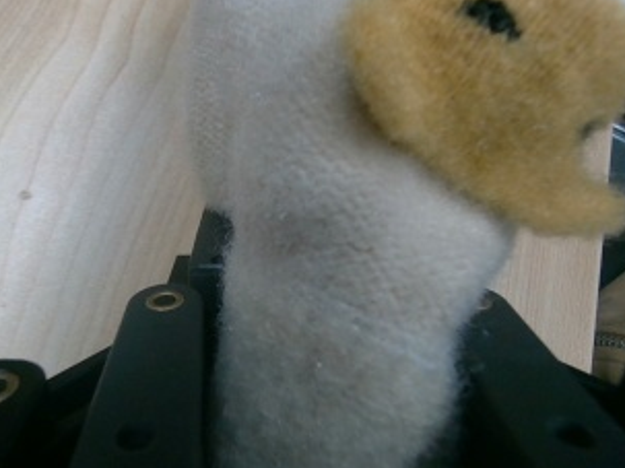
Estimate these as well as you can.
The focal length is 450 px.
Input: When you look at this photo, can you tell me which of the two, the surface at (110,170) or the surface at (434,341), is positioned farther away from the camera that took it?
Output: the surface at (110,170)
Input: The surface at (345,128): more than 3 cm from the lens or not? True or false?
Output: true
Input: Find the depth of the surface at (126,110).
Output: approx. 17.7 cm
